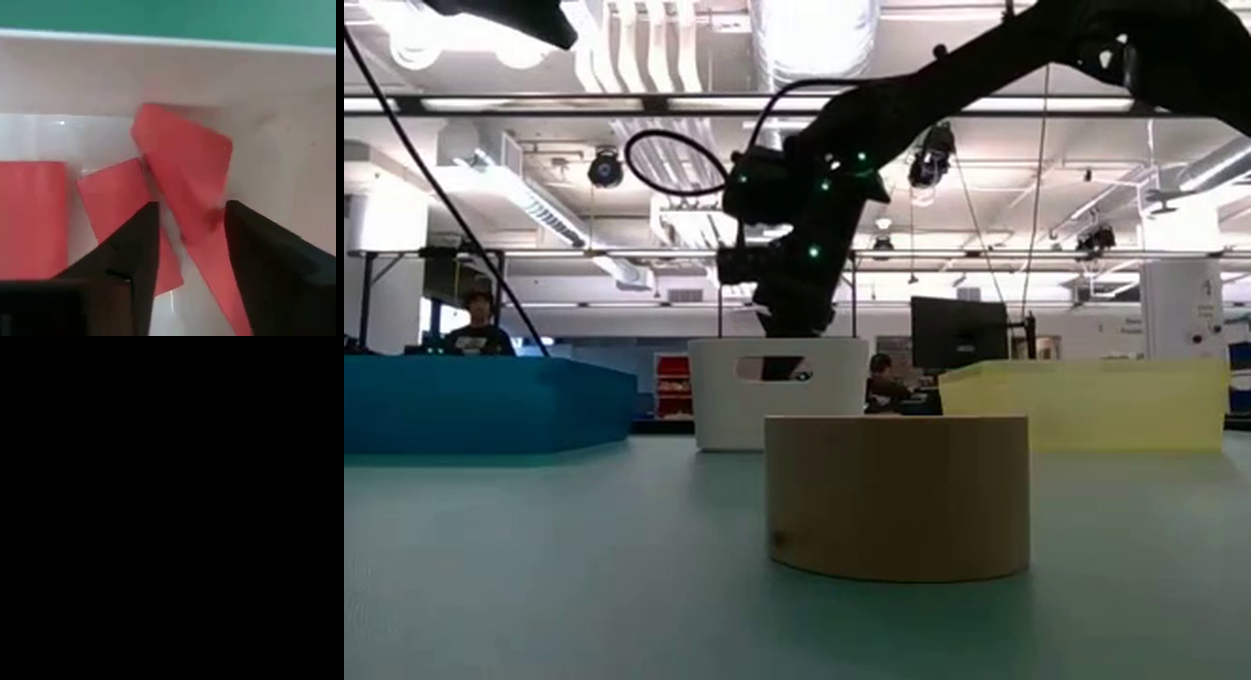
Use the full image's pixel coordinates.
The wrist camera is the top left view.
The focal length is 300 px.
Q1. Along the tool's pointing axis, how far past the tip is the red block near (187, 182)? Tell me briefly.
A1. 18mm forward.

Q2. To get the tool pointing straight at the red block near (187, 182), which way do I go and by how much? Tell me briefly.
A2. Shift it 4mm left and 6mm up.

